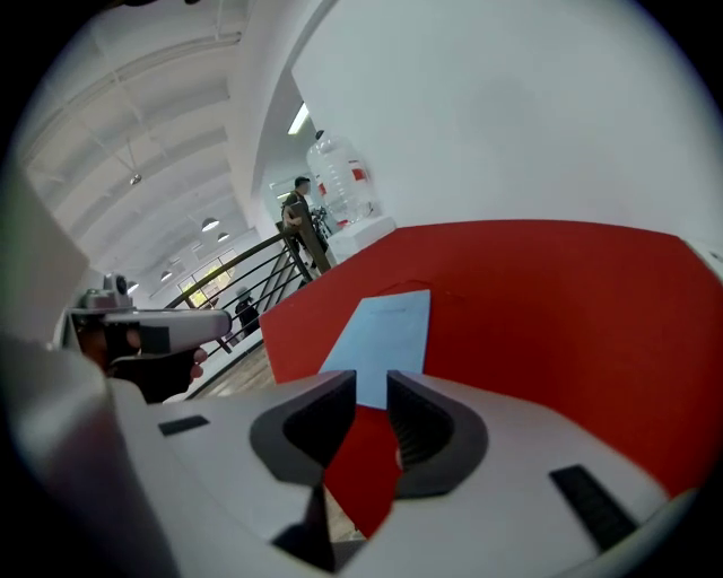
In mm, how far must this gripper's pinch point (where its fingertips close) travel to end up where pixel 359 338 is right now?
173

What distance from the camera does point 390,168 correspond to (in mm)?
704

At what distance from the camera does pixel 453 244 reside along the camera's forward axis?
1.533ft

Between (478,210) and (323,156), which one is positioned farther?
(323,156)

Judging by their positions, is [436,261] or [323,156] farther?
[323,156]

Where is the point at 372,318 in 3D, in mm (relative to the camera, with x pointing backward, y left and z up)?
(-309, -14, -59)

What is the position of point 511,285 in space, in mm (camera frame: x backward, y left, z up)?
(-242, -254, 4)

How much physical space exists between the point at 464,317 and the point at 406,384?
0.637 feet

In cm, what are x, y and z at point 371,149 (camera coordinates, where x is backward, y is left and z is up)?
(-70.2, -3.1, 67.6)

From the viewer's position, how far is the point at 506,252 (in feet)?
1.067

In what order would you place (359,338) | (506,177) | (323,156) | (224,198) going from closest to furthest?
(359,338), (506,177), (323,156), (224,198)

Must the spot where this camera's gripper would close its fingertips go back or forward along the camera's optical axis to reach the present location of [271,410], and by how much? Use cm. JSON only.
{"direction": "back", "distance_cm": 5.5}

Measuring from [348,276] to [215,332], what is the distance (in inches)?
18.14

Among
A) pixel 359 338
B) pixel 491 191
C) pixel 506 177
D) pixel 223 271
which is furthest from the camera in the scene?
pixel 223 271

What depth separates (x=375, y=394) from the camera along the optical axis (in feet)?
0.600

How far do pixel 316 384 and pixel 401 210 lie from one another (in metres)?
0.877

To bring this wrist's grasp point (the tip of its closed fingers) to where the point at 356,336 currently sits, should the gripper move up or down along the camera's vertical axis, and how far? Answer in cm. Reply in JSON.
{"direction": "down", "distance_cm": 3.2}

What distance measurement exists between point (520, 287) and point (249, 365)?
2.242 metres

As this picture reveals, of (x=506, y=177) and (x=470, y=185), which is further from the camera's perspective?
(x=470, y=185)

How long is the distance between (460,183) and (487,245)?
0.319 meters

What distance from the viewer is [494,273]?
0.286 meters

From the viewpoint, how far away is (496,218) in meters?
0.505

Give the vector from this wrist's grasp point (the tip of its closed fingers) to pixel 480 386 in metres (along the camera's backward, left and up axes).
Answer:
(-0.038, -0.130, -0.053)

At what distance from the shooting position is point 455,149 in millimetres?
465

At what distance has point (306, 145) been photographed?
3.408 metres

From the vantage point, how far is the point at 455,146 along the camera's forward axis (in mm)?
457

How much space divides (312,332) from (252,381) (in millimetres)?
1623
